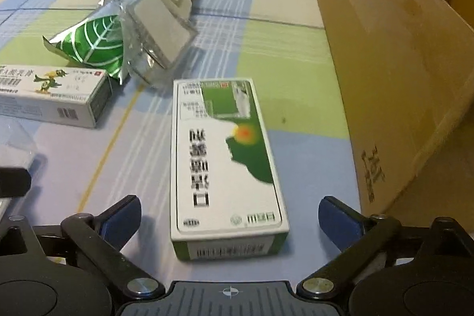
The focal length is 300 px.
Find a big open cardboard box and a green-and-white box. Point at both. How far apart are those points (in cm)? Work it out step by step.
Big open cardboard box: at (410, 71), depth ~ 12.6 cm
Green-and-white box: at (226, 154), depth ~ 15.9 cm
Offset in the image plane ~ 9.9 cm
Depth offset = 15.9 - 12.6 = 3.3 cm
Total distance = sqrt(offset in the image plane**2 + depth offset**2) = sqrt(9.9**2 + 3.3**2) = 10.4 cm
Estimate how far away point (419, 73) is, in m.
0.12
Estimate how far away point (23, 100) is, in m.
0.19
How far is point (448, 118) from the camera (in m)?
0.09
